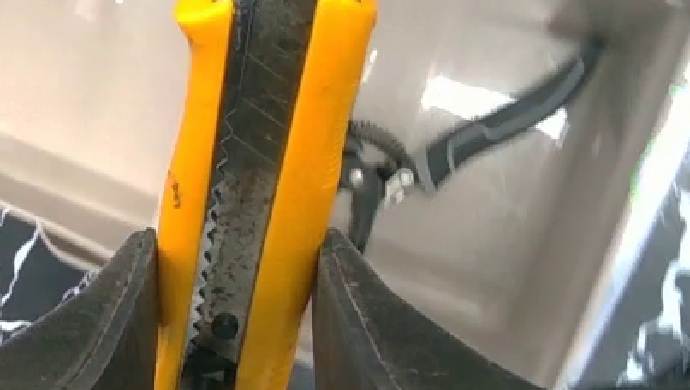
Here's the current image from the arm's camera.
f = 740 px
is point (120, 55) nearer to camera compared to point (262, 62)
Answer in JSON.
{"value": false}
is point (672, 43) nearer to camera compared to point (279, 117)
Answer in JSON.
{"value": false}
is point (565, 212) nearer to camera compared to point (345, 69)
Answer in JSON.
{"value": false}
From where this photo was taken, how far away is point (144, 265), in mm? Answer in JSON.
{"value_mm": 115}
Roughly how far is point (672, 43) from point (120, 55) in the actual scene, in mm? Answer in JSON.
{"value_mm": 194}
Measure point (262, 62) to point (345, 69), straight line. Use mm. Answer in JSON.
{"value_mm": 13}
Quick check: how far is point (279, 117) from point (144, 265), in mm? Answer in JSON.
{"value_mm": 32}
